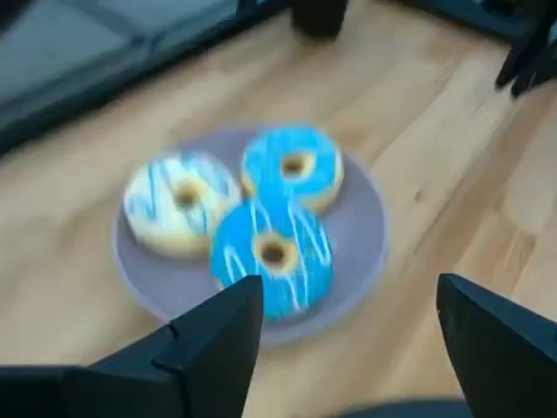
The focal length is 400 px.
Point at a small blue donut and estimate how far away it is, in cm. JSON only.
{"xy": [269, 245], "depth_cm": 26.6}
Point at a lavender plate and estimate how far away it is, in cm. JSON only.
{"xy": [171, 284], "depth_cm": 27.4}
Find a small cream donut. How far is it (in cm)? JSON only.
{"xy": [182, 194], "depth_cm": 28.9}
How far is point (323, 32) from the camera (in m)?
0.492
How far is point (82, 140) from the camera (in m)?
0.360
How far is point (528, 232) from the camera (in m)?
0.339
